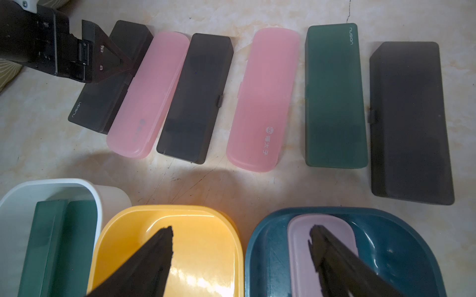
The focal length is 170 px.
Q1. To move the black case near x=409, y=137 to the centre of the picture, should it be slid right or left?
A1. left

Q2. To tow the dark green case near x=336, y=136 further from the centre of the photo, which side of it should the rope be tied to, right or left?
A2. right

Q3. Scanning the photo from its left edge to its right, does the centre come after or before the dark green case near x=336, y=136?
A3. before

